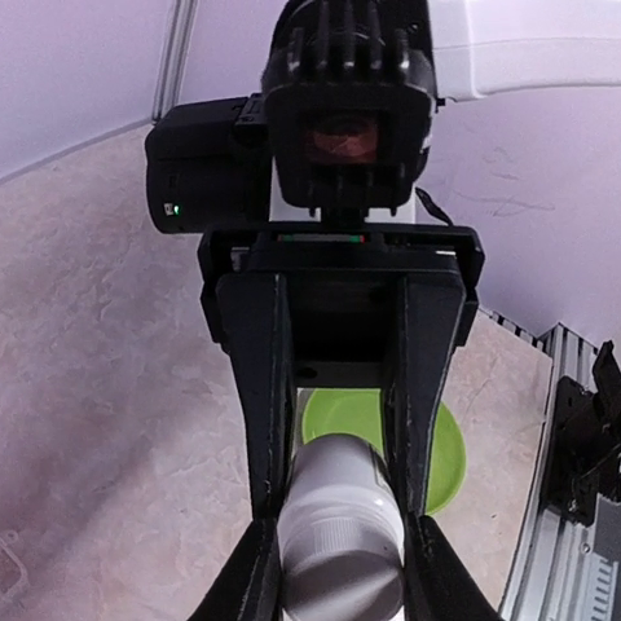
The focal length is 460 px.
Operator: Under 0.2 metres from my fingertips to the green round plate @ x=331, y=410? Yes or no?
Robot: no
Operator: What is the fingertip distance to the white bottle @ x=340, y=531?
Robot: ~0.009 metres
